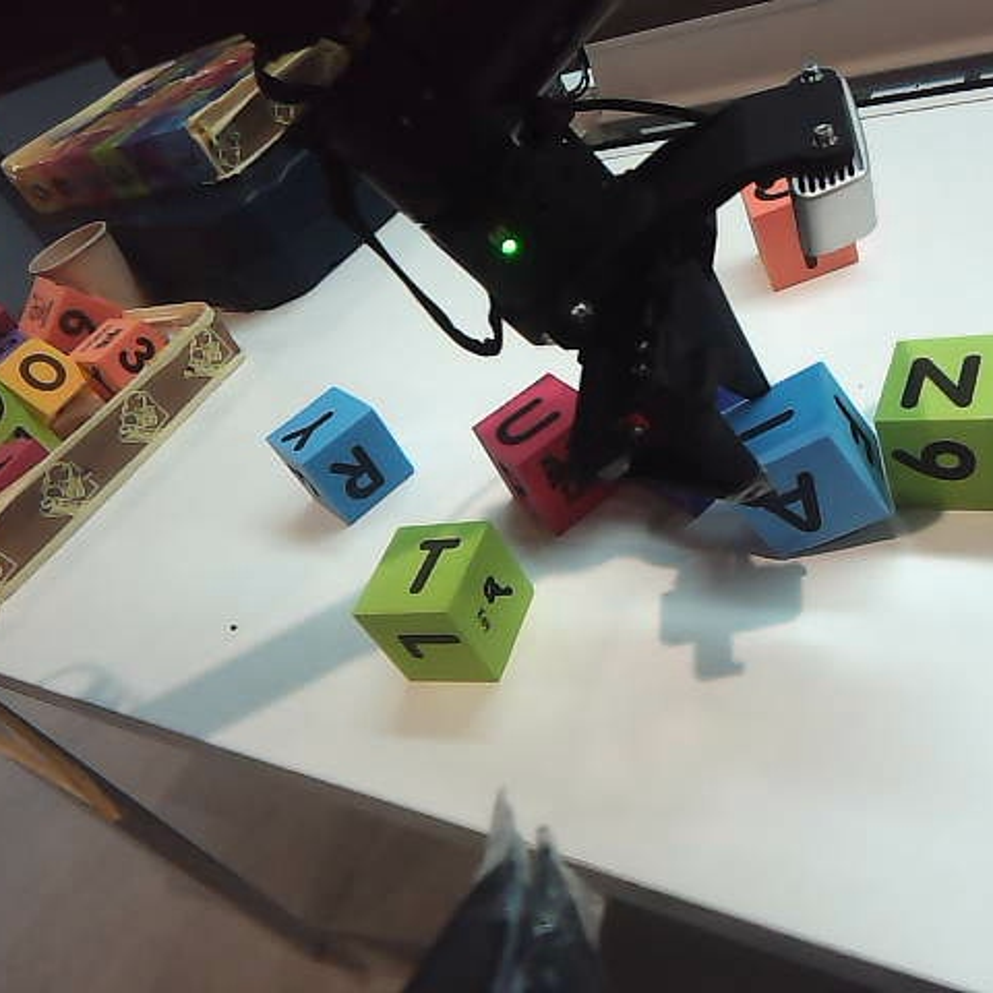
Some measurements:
### To grasp the blue block @ (x=338, y=445), what opening width is needed?
[A] 54 millimetres
[B] 32 millimetres
A

### depth of the orange block @ (x=61, y=315)
[A] 1384 millimetres
[B] 438 millimetres
[C] 246 millimetres
[D] 778 millimetres
D

